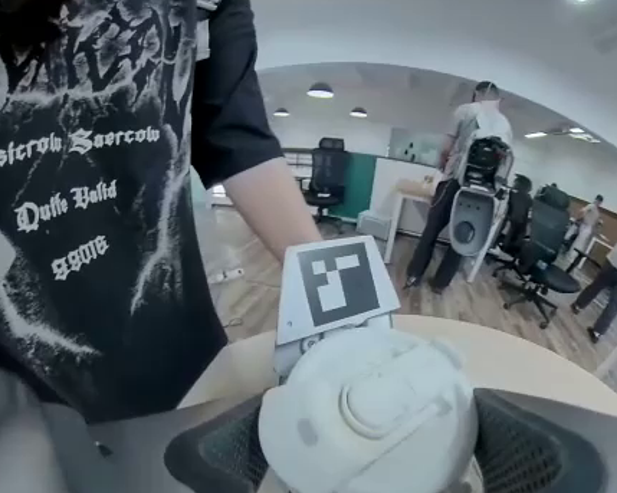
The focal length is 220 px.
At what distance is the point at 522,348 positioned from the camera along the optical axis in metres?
0.257

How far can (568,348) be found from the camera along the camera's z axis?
2.715 feet

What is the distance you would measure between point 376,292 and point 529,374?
37.2 centimetres

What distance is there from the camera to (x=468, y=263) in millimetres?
2048

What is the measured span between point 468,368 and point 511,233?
8.180ft

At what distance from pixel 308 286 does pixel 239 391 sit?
21.2 centimetres

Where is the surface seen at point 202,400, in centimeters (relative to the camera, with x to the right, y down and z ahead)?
(-15.0, 18.8, 24.0)

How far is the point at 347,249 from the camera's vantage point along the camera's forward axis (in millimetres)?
163

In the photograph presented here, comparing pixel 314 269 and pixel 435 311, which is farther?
pixel 435 311

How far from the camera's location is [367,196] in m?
2.933

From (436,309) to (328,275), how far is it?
5.567ft

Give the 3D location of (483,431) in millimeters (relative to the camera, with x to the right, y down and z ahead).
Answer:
(59, 66, 43)

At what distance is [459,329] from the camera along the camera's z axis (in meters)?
0.327

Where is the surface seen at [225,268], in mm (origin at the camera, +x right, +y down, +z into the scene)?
(-790, 187, 2083)

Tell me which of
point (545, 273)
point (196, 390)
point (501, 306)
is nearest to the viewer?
point (196, 390)

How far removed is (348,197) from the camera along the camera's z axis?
3060 mm

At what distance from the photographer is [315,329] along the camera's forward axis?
143 millimetres

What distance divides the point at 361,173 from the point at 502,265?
2270 millimetres

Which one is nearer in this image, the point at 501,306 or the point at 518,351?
the point at 518,351

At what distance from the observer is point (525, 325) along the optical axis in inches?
45.55

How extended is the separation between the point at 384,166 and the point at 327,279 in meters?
2.920

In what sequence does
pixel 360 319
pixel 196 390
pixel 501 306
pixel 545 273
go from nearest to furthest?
pixel 360 319
pixel 196 390
pixel 545 273
pixel 501 306
